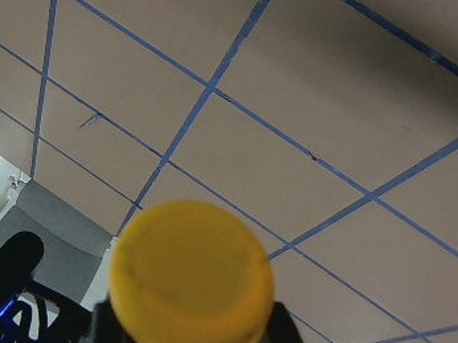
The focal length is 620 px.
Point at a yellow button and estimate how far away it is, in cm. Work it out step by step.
Location: (191, 274)
Edge pixels: (110, 284), (272, 284)
Size in pixels = 272 − 110 = 162 px
True size ≈ 3.8 cm
Depth = focal length × true size / size in pixels = 620 × 3.8 / 162 = 14.5 cm
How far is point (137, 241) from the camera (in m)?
0.15
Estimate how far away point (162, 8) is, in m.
0.70
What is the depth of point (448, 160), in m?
0.64
